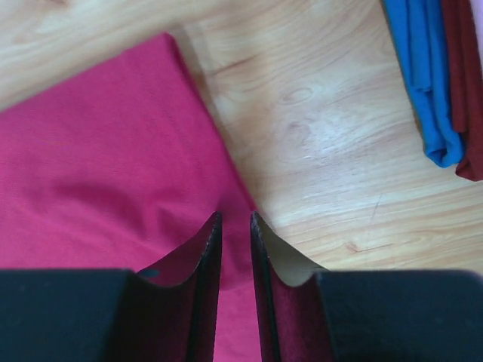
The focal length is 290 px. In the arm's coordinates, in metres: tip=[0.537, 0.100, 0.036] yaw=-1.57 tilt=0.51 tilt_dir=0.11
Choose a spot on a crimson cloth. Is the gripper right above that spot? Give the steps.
Crimson cloth: at (465, 65)
Spot straight below the gripper: (237, 211)
Error right in the picture ≈ 0.086 m
Error up in the picture ≈ 0.073 m
Picture right, in the arm's axes = (cos(yaw), sin(yaw)) = (cos(-1.57), sin(-1.57)) = (0.001, -1.000)
Picture up, in the arm's axes = (-sin(yaw), cos(yaw)) = (1.000, 0.001)
Move = error right × picture right + error up × picture up = 0.086 × (0.001, -1.000) + 0.073 × (1.000, 0.001) = (0.073, -0.086) m
Goal = tip + move = (0.537, 0.100) + (0.073, -0.086) = (0.610, 0.014) m
Distance to move = √(0.073² + (-0.086)²) = 0.113 m
Lined up (within 0.02 m)? 0.113 ≥ 0.02, so no
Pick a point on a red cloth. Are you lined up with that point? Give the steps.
Red cloth: at (116, 166)
Spot straight below the gripper: (237, 211)
Error right in the picture ≈ -0.063 m
Error up in the picture ≈ 0.024 m
Picture right, in the arm's axes = (cos(yaw), sin(yaw)) = (cos(-1.57), sin(-1.57)) = (0.001, -1.000)
Picture up, in the arm's axes = (-sin(yaw), cos(yaw)) = (1.000, 0.001)
Move = error right × picture right + error up × picture up = -0.063 × (0.001, -1.000) + 0.024 × (1.000, 0.001) = (0.024, 0.063) m
Goal = tip + move = (0.537, 0.100) + (0.024, 0.063) = (0.561, 0.163) m
Distance to move = √(0.024² + 0.063²) = 0.067 m
Lined up (within 0.02 m)? 0.067 ≥ 0.02, so no
